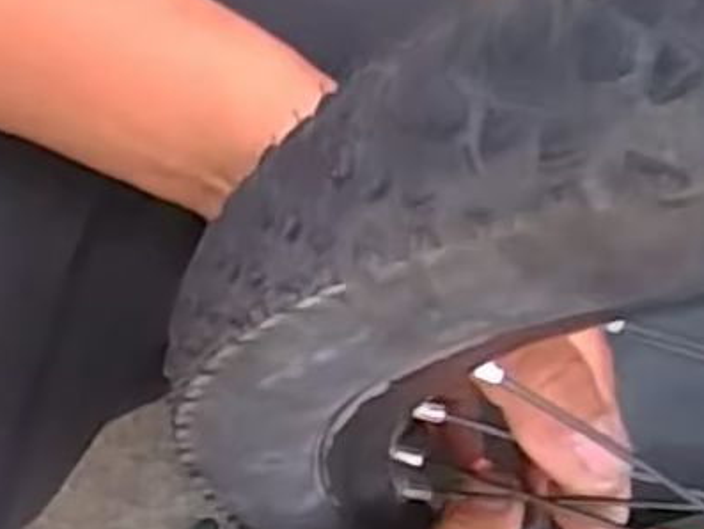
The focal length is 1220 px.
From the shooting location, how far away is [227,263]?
0.783ft

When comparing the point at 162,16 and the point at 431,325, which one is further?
the point at 162,16

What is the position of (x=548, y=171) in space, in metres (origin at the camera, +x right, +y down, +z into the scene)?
(0.025, -0.012, 0.158)

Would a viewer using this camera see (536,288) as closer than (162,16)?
Yes

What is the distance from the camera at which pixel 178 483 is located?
877 mm

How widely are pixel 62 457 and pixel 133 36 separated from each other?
0.211m

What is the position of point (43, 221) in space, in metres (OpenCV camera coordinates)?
(-0.115, -0.016, 0.446)

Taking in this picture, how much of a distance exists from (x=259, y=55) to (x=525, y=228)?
8.24 inches

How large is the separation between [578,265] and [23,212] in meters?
0.315

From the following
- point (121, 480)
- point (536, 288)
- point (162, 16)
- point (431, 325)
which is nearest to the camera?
point (536, 288)

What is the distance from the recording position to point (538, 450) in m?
0.324

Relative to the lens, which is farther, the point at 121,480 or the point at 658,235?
the point at 121,480

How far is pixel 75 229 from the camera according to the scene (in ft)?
1.473

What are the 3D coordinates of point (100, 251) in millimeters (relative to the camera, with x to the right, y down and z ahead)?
(-94, -5, 451)

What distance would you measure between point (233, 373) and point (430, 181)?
0.097 meters

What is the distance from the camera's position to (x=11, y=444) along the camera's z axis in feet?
1.528

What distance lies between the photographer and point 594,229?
160 millimetres

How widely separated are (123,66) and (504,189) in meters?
0.222

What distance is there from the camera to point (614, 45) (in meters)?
0.151

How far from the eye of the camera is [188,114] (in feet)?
1.192

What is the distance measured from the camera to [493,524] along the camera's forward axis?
40.4 centimetres

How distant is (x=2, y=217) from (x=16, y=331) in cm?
4.4

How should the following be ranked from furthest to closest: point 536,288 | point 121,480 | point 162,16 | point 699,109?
point 121,480 → point 162,16 → point 536,288 → point 699,109
